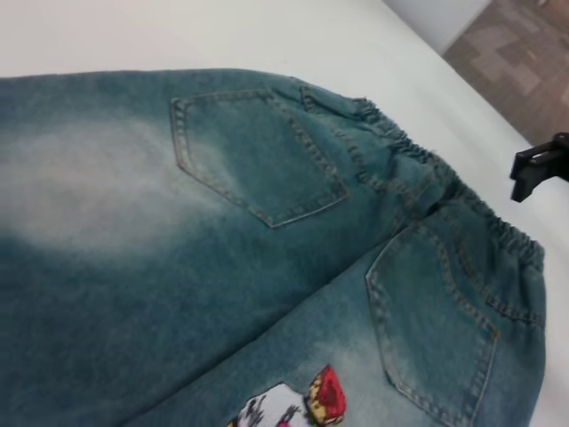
Using depth, how far is the spot at (361, 33) from the spot at (60, 342)?
A: 22.7 inches B: 13.0 inches
A

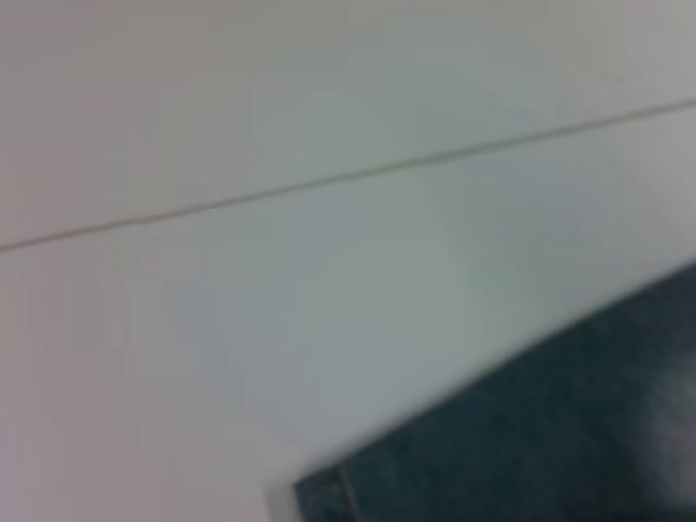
Using depth, how far is the spot at (691, 89) from the spot at (494, 216)?
A: 1.5 inches B: 6.0 inches C: 3.0 inches
B

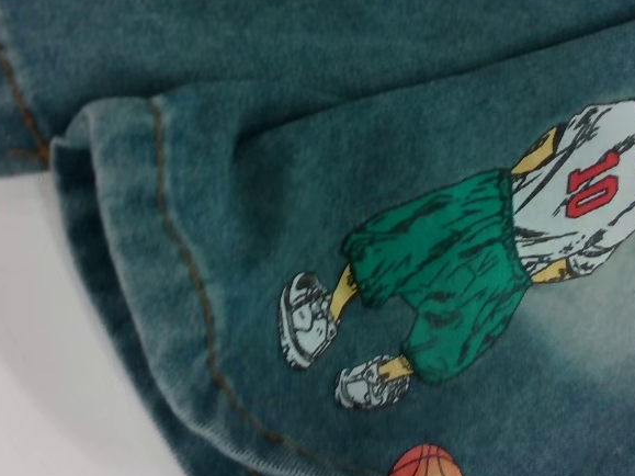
Using depth, how far is the spot at (181, 468) from the spot at (191, 337)?
A: 3.3 inches B: 1.5 inches
B

